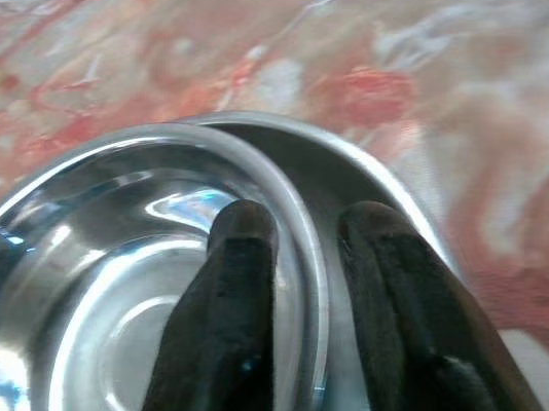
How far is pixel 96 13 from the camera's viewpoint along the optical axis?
0.354m

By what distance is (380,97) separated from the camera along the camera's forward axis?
189mm

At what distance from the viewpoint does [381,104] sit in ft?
0.612

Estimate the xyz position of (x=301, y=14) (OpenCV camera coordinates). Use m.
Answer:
(0.016, -0.112, 0.244)

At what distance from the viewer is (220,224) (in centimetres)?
8.9

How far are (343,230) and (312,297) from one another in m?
0.017

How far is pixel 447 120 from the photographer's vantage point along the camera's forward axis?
0.169 m

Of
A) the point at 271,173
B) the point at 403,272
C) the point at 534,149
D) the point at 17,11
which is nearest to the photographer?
the point at 403,272

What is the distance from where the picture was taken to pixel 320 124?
0.627 ft

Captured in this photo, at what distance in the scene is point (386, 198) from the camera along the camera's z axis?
14.5cm

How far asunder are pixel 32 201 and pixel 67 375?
0.216 ft

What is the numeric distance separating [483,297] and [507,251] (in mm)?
17

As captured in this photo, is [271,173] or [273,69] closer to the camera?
[271,173]

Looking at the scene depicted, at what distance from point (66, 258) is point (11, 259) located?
0.019 meters

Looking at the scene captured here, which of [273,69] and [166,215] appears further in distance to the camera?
[273,69]

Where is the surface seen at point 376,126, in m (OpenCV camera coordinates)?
(0.044, -0.034, 0.179)

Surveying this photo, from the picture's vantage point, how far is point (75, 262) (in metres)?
0.161
